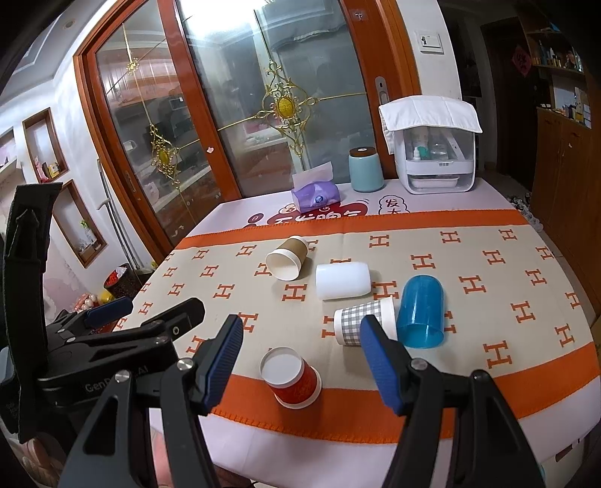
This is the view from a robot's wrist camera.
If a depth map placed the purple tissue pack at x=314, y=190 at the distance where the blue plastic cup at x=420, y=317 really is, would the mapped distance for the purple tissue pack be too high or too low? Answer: too low
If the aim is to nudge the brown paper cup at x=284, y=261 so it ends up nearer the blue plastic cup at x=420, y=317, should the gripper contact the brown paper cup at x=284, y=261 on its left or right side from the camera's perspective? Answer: left
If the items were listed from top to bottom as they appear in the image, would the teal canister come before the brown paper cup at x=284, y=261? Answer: yes
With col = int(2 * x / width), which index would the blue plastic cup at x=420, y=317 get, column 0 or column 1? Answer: column 1
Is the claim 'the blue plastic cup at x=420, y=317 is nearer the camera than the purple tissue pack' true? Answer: yes
